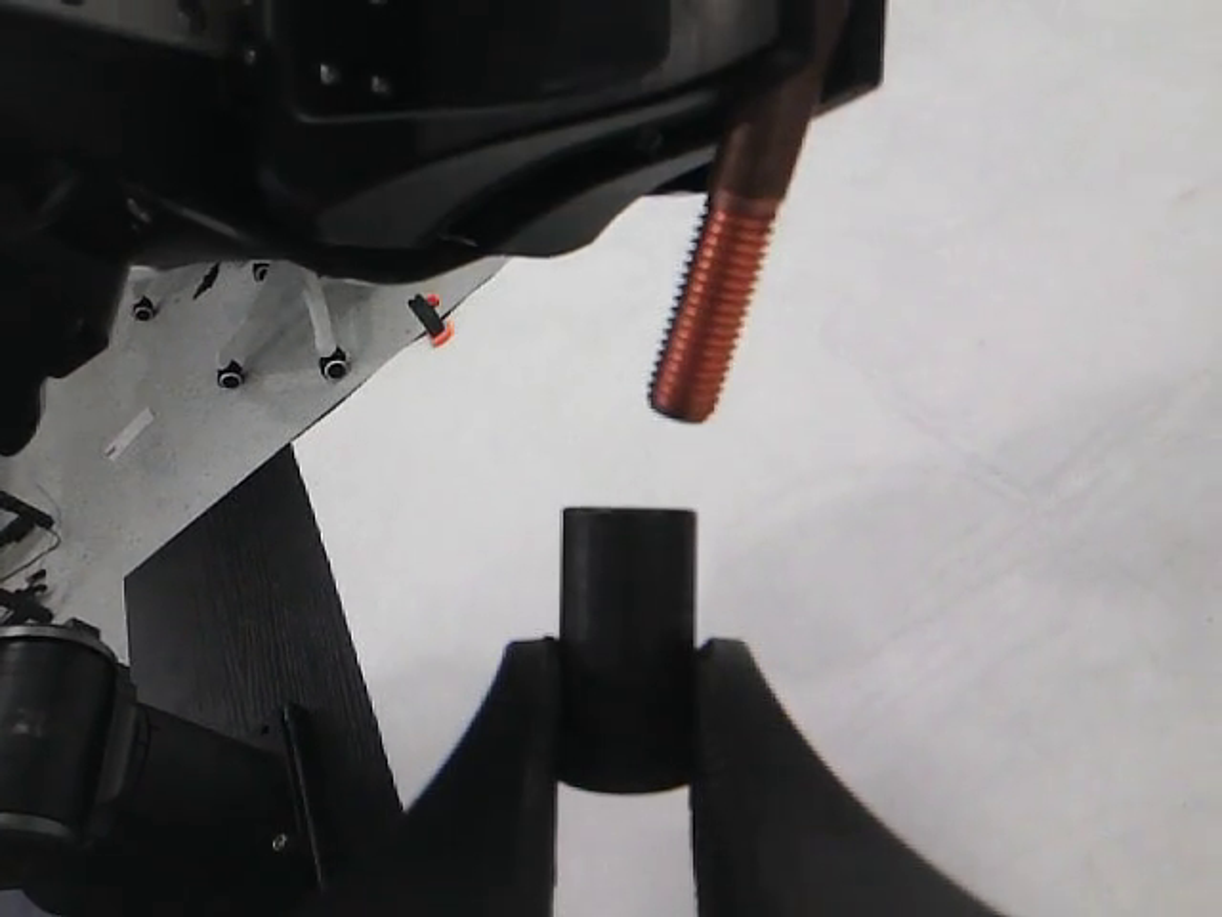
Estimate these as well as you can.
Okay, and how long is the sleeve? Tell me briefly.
I'd say 32 millimetres.
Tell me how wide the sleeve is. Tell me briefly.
I'd say 16 millimetres.
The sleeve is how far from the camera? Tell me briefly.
112 millimetres.
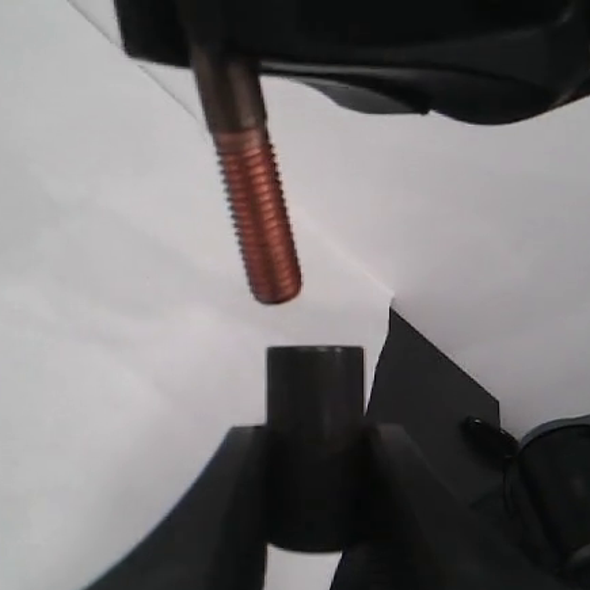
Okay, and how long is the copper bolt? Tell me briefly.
I'd say 44 millimetres.
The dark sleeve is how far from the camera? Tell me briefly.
113 millimetres.
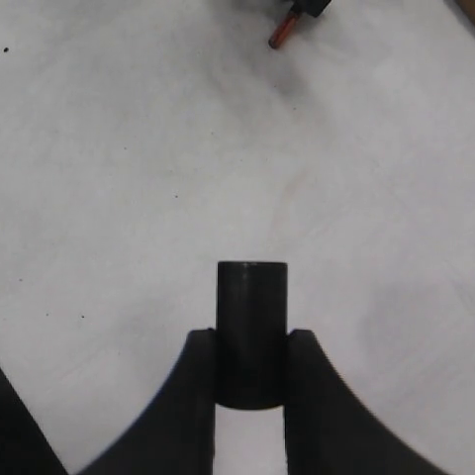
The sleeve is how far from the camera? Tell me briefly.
111 millimetres.
